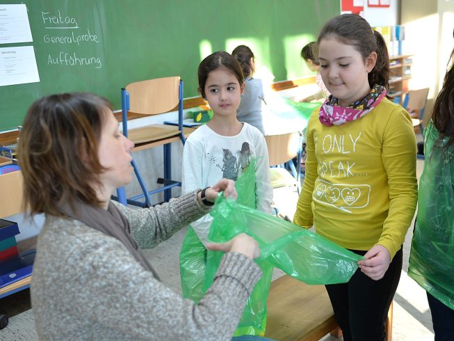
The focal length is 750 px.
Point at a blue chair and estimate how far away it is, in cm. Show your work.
Location: (152, 133)
Edge pixels: (148, 205), (156, 78)
Span in the image = sqrt((156 - 148)^2 + (205 - 78)^2) = 127 px
Actual span: about 69.1 cm
Distance from the camera = focal length * actual span / span in the image = 750 * 69.1 / 127 = 408.1 cm
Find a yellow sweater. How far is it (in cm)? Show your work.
Location: (360, 179)
Edge pixels: (346, 248), (382, 100)
Span in the image = sqrt((382 - 346)^2 + (248 - 100)^2) = 152 px
Actual span: about 42.2 cm
Distance from the camera = focal length * actual span / span in the image = 750 * 42.2 / 152 = 208.2 cm
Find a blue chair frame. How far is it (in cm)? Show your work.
Location: (165, 159)
Edge pixels: (146, 205), (181, 80)
Span in the image = sqrt((181 - 146)^2 + (205 - 80)^2) = 130 px
Actual span: about 76.5 cm
Distance from the camera = focal length * actual span / span in the image = 750 * 76.5 / 130 = 441.3 cm
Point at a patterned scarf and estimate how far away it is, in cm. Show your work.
Location: (351, 110)
Edge pixels: (320, 119), (385, 94)
Span in the image = sqrt((385 - 320)^2 + (119 - 94)^2) = 70 px
Actual span: about 19.3 cm
Distance from the camera = focal length * actual span / span in the image = 750 * 19.3 / 70 = 206.8 cm
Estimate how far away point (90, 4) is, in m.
4.02
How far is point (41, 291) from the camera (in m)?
1.62
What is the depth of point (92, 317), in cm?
161.0
